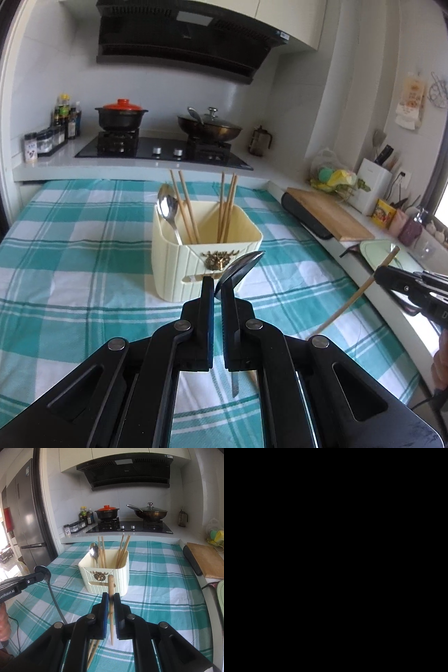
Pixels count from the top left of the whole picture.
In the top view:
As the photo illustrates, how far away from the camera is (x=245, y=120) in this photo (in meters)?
1.248

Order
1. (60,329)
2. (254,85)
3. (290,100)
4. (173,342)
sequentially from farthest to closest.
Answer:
(254,85)
(290,100)
(60,329)
(173,342)

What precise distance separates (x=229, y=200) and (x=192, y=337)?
0.344 meters

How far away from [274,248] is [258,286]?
0.501 ft

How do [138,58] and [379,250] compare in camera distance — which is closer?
[379,250]

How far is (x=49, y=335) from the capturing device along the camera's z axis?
19.8 centimetres

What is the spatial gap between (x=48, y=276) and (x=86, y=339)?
15.1cm

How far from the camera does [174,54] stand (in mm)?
813

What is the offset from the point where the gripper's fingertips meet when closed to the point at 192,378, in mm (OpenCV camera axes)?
(-34, 167, 97)

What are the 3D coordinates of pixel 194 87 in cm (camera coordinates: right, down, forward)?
(-16.1, -78.7, 104.0)

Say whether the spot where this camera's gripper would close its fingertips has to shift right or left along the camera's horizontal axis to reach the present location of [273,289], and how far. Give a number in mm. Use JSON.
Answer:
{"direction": "right", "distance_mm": 108}

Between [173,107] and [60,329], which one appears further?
[173,107]

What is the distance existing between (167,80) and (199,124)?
46.7 cm

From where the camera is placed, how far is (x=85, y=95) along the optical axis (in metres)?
0.831

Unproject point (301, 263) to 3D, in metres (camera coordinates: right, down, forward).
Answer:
(0.194, 0.098, 0.503)

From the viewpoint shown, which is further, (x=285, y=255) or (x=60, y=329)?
(x=285, y=255)

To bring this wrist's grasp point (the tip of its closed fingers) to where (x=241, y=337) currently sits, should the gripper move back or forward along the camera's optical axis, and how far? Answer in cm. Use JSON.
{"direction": "back", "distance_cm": 5.2}

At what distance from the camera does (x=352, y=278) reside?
0.475 meters

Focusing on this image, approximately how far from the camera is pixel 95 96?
0.860 metres

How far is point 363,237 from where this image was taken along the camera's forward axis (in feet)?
1.878

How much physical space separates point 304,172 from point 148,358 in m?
1.080

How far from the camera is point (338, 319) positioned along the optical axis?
0.369m

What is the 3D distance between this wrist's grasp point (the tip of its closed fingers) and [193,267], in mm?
172

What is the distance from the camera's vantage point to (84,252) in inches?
14.04

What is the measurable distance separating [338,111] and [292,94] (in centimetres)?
28.0

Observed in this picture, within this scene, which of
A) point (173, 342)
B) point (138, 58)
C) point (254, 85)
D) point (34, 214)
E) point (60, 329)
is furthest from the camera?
point (254, 85)

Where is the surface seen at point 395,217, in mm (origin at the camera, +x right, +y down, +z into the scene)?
(784, -32, 739)
